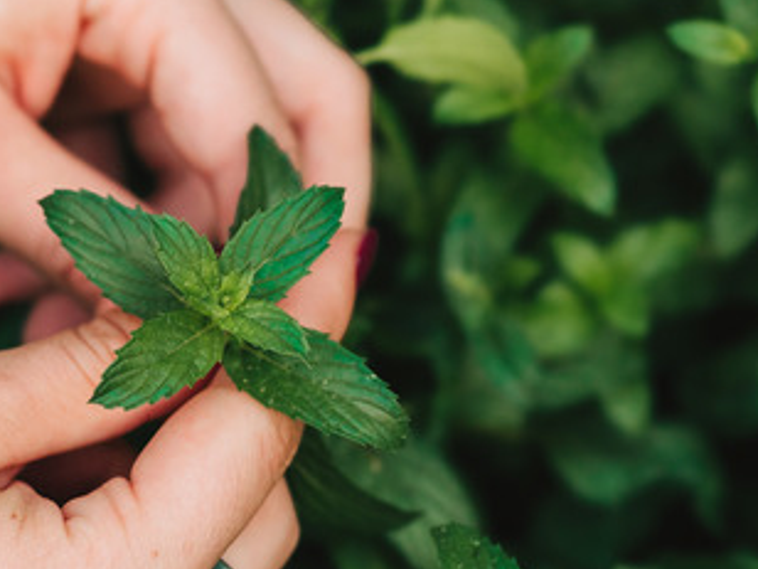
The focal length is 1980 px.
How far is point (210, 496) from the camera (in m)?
0.436
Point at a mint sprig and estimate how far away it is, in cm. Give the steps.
Pixel: (227, 301)
Endpoints: (52, 193), (404, 415)
Span in pixels = √((404 − 52)² + (415 − 193)²) = 416 px
Physical span ≈ 9.2 cm
Distance = focal length × physical span ÷ span in pixels = 1980 × 9.2 ÷ 416 = 43.8 cm
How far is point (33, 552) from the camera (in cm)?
42.9
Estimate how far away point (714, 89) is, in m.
0.599
